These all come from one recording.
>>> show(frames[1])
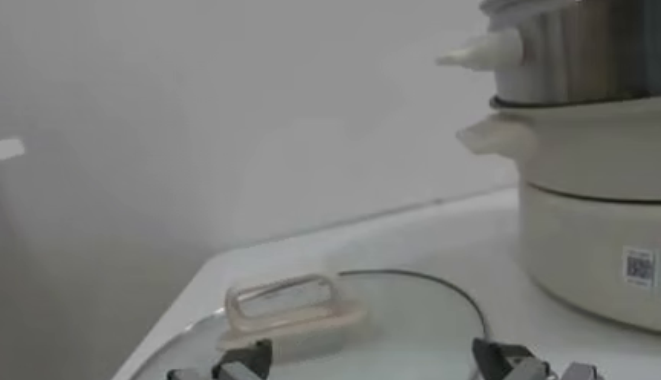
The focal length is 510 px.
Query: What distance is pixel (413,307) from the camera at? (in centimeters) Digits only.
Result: 40.5
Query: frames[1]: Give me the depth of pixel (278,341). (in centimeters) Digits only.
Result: 40.5
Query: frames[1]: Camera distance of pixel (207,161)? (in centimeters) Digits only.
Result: 69.3
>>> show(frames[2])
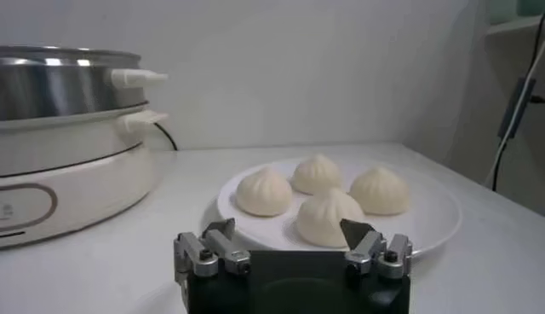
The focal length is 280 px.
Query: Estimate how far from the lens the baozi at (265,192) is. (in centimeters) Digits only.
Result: 35.9
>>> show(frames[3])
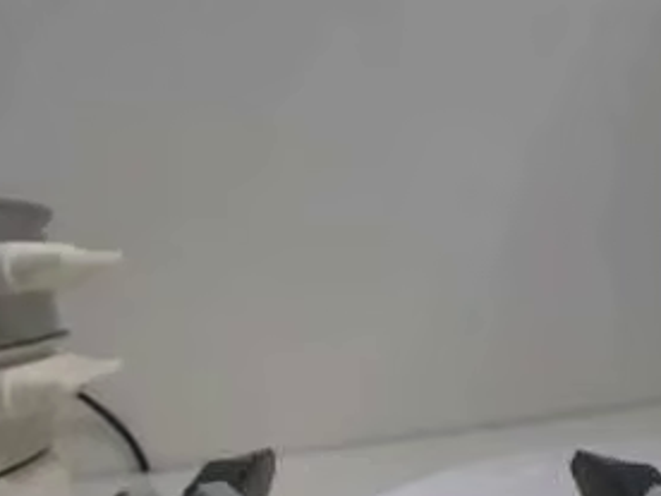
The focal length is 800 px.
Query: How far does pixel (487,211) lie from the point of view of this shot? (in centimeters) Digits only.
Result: 68.8
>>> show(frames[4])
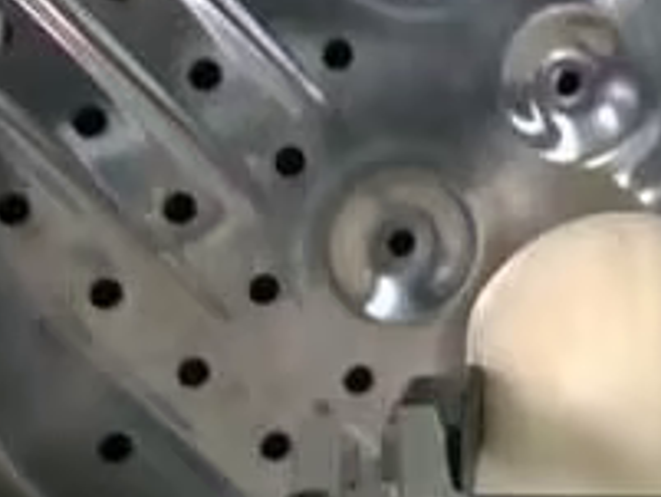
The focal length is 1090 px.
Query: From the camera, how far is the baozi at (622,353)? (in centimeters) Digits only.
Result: 22.3
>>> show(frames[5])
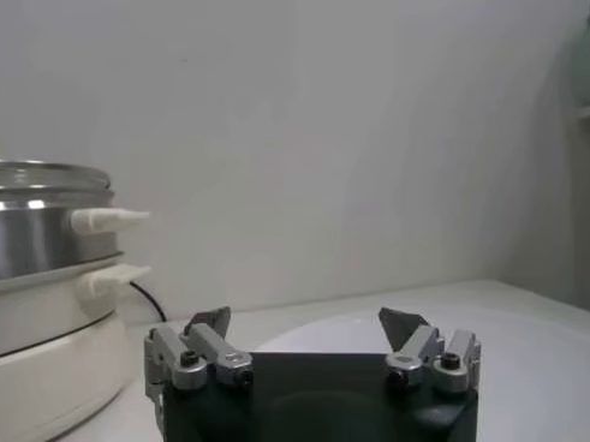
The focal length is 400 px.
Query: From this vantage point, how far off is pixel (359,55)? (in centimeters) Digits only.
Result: 68.0
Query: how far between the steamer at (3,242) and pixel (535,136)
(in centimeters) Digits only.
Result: 77.4
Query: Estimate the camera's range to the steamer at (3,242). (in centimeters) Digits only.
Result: 30.1
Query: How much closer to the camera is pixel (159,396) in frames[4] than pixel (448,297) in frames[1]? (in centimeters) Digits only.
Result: 16.0
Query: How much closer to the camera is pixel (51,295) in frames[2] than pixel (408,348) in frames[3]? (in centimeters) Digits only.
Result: 43.5
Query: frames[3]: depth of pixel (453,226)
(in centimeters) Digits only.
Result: 69.0
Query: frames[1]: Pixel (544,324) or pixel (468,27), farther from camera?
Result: pixel (468,27)
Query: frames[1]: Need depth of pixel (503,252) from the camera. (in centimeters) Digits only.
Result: 47.7
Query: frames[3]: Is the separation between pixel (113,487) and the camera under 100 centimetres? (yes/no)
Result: yes
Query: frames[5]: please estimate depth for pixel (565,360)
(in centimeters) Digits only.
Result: 33.9
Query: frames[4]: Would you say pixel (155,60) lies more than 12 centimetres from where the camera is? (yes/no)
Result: yes
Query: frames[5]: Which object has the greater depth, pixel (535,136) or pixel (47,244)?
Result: pixel (535,136)
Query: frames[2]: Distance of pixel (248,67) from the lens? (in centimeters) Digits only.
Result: 67.3
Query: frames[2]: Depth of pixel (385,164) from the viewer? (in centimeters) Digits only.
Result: 57.1
